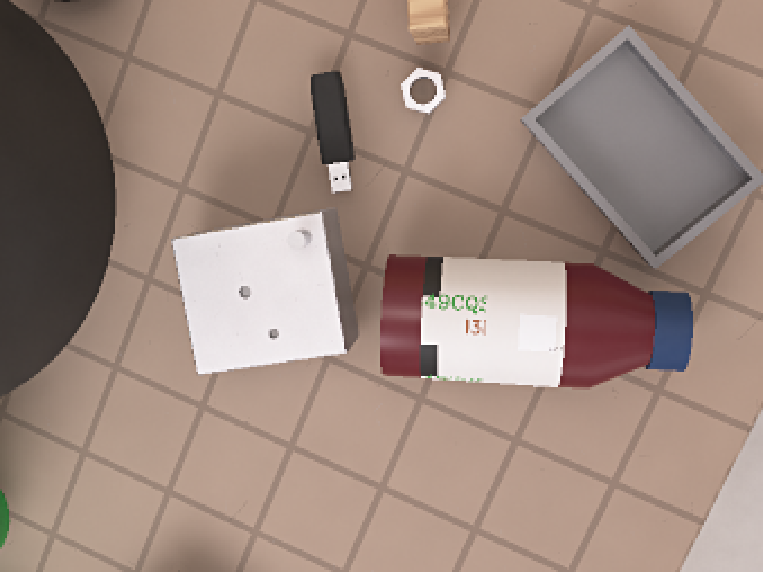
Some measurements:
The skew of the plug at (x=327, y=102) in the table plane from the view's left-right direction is 82°.
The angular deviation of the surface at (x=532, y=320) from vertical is 79°.
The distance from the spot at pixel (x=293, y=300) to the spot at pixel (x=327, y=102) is 3.3 inches.
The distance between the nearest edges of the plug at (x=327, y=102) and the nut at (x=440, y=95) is 0.9 inches.
